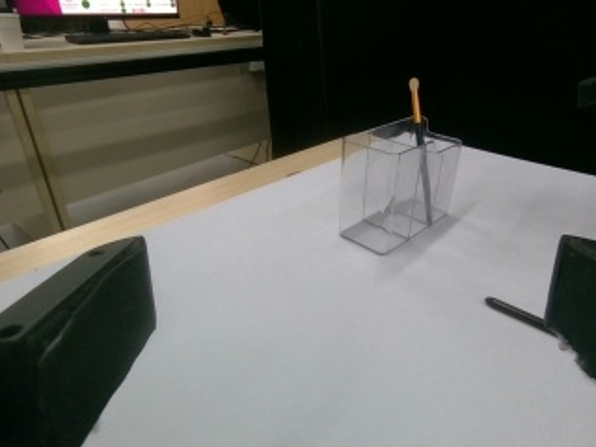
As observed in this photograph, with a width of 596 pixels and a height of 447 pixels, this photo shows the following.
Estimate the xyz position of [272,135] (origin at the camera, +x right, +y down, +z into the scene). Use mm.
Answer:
(-93, -333, 1524)

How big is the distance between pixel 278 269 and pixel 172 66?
98.0 centimetres

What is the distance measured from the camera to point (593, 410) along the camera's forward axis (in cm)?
23.3

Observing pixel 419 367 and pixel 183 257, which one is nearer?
pixel 419 367

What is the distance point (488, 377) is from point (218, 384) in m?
0.17

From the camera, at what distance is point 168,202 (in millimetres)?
527

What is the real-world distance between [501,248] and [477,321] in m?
0.12

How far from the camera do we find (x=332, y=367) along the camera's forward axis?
265mm

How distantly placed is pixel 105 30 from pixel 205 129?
1.829 feet

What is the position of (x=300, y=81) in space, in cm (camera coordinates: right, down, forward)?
(1.1, -51.3, 145.4)

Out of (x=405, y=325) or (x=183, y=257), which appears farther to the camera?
(x=183, y=257)

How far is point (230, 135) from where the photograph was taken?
73.36 inches

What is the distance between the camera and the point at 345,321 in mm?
304

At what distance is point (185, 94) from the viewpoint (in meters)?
1.62

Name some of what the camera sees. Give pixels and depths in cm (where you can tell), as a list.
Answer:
- stowed brush [418, 140]
- loose brush [518, 313]: 30.2 cm
- organizer [399, 183]: 34.9 cm

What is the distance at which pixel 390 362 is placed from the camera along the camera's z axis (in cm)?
26.9

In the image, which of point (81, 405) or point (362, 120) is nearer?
point (81, 405)

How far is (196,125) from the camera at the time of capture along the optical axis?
171.3 centimetres
